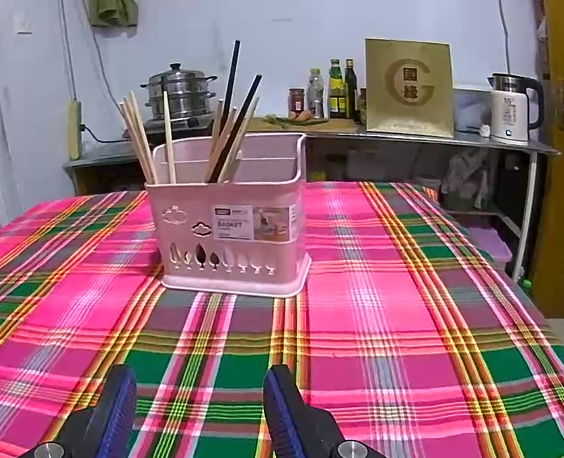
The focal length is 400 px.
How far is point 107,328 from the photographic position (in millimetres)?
324

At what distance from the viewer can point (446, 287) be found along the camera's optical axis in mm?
373

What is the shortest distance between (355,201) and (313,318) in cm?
33.9

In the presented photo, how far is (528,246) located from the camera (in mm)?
1354

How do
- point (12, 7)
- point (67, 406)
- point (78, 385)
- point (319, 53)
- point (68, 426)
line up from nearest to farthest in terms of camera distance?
point (68, 426)
point (67, 406)
point (78, 385)
point (12, 7)
point (319, 53)

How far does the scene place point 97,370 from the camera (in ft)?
0.883

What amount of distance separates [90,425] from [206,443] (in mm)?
158

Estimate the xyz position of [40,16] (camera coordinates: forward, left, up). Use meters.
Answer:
(1.142, 0.843, 0.847)

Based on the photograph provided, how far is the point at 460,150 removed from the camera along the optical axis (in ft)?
4.734

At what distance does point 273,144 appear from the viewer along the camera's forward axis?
41.3 cm

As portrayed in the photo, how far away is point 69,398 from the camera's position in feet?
0.781

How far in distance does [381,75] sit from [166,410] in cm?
120.5

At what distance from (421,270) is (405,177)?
1285 mm

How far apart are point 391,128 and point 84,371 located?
1208 millimetres

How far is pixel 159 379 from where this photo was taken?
26.3 cm

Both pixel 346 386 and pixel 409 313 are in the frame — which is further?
pixel 409 313

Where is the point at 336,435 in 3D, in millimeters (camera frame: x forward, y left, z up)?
(83, -15, -47)

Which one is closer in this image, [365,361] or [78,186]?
[365,361]

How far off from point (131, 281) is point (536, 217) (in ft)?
4.825

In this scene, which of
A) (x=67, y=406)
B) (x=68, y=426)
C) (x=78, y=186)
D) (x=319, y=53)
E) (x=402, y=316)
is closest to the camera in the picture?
(x=68, y=426)

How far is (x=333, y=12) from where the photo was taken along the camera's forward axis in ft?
4.968

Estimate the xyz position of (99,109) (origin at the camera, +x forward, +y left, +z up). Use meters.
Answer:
(1.550, 0.764, 0.544)
